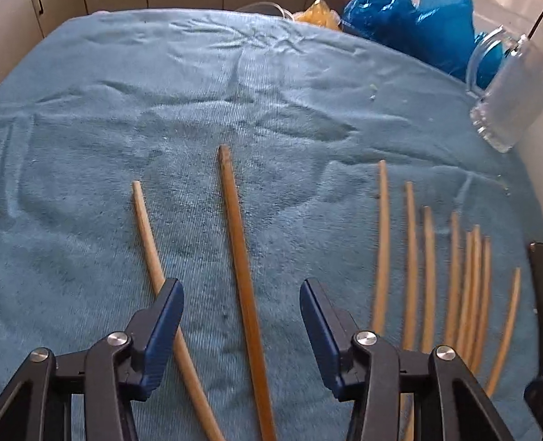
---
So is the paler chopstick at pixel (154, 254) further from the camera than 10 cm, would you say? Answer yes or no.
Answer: yes
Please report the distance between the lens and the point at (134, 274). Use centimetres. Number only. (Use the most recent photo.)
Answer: 13.3
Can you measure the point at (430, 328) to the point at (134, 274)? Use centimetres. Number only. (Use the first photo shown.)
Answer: 18.1
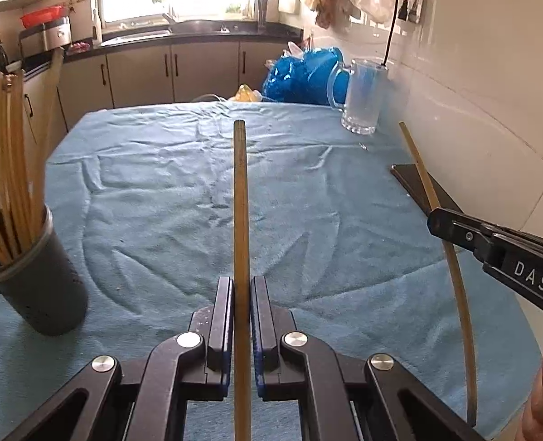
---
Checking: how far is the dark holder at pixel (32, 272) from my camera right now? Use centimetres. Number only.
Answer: 13.7
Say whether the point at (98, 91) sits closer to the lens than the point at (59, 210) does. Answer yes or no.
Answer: no
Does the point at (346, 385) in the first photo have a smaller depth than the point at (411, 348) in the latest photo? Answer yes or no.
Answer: yes
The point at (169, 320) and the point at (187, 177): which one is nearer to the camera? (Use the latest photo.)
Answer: point at (169, 320)
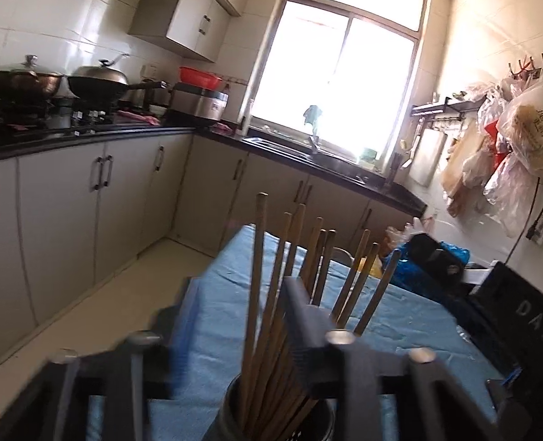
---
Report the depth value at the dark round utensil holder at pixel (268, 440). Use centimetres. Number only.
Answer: 16.5
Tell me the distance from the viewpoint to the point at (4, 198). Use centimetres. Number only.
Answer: 48.6
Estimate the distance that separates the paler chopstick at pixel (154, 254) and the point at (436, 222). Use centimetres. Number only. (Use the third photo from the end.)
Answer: 19.8
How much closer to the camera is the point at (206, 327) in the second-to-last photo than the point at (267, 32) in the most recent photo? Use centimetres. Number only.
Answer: 172.4
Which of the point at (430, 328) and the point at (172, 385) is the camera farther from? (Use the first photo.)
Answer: point at (430, 328)
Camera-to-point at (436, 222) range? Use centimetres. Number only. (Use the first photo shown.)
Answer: 18.9
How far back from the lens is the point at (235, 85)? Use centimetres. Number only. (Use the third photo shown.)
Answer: 196.6
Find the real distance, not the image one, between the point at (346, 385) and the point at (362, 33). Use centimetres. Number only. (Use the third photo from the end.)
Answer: 65.3
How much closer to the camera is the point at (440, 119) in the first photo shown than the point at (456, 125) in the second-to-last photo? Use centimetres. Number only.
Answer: 23.1
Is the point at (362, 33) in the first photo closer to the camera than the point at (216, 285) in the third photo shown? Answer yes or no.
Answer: no
